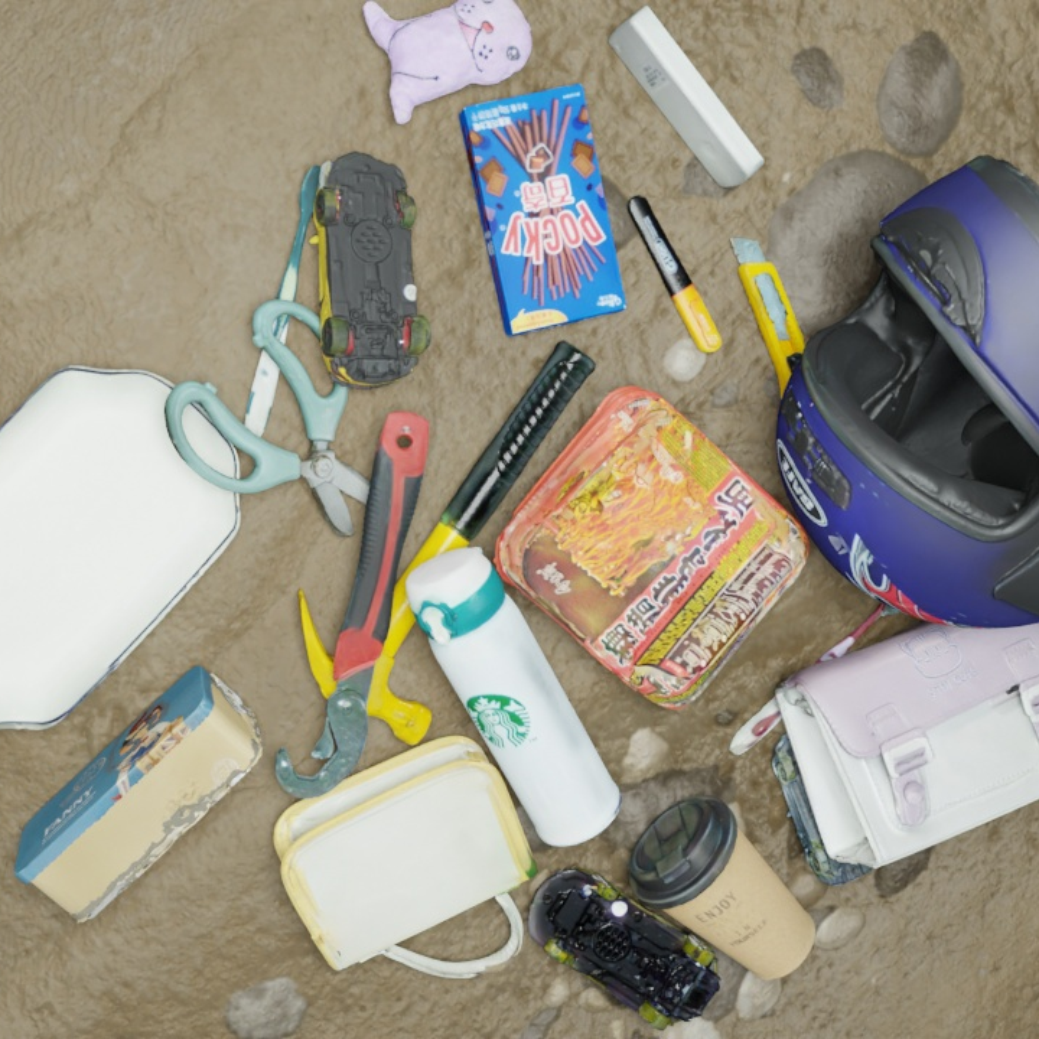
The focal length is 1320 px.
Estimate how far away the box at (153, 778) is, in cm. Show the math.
Opposite edges: (40, 891), (242, 700)
True size ≈ 18.5 cm
Size in the image = √((242 - 40)² + (891 - 700)²) = 278 px
Distance from the camera = focal length × true size / size in the image = 1320 × 18.5 / 278 = 87.8 cm
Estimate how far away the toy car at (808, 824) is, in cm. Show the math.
Opposite edges: (772, 749), (854, 880)
True size ≈ 11.6 cm
Size in the image = √((854 - 772)² + (880 - 749)²) = 155 px
Distance from the camera = focal length × true size / size in the image = 1320 × 11.6 / 155 = 98.8 cm
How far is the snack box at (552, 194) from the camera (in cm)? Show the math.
Opposite edges: (519, 95), (566, 323)
True size ≈ 16.0 cm
Size in the image = √((566 - 519)² + (323 - 95)²) = 233 px
Distance from the camera = focal length × true size / size in the image = 1320 × 16.0 / 233 = 90.6 cm
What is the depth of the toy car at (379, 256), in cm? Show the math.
Opposite edges: (363, 152), (379, 386)
True size ≈ 15.7 cm
Size in the image = √((379 - 363)² + (386 - 152)²) = 235 px
Distance from the camera = focal length × true size / size in the image = 1320 × 15.7 / 235 = 88.2 cm
